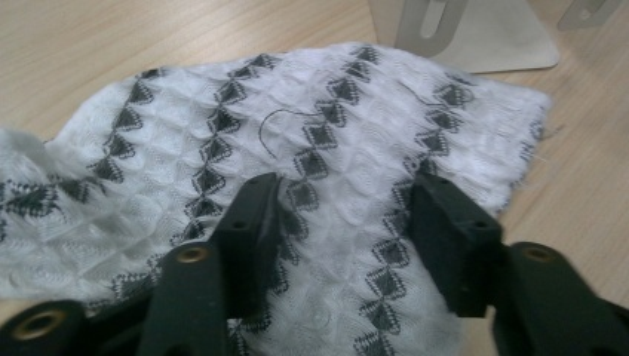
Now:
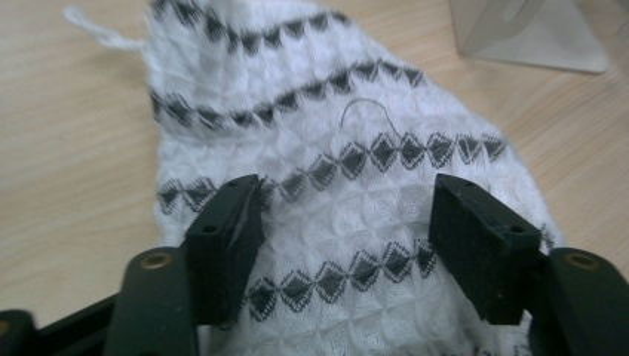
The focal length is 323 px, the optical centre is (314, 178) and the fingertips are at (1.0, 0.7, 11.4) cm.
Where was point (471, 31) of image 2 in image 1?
[395, 42]
